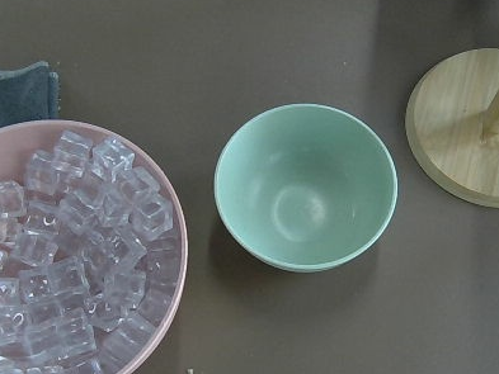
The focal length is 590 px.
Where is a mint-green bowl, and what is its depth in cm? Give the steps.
Location: (306, 185)
Endpoints: (244, 125), (367, 248)
Span in the image = √((367 − 244)² + (248 − 125)²) = 174 px
Real span ≈ 13.4 cm
Depth = focal length × real span / span in the image = 590 × 13.4 / 174 = 45.4 cm
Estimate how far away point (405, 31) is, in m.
0.544
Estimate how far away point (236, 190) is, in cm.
45.5
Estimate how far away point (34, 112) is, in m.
0.502
